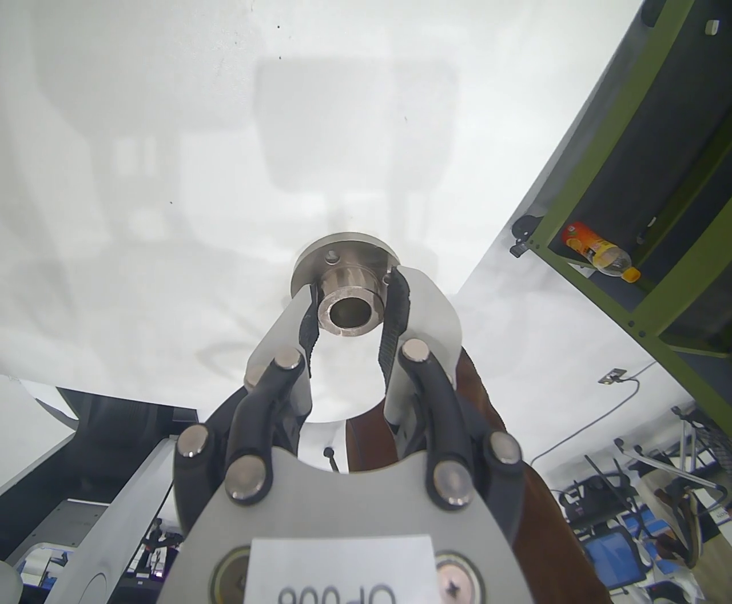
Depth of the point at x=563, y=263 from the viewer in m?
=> 0.624 meters
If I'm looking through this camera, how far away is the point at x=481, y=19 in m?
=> 0.082 meters
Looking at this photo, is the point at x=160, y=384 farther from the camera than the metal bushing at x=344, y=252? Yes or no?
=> yes
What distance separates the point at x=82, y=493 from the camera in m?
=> 0.525 meters
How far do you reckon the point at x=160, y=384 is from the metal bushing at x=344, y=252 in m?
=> 0.162 meters
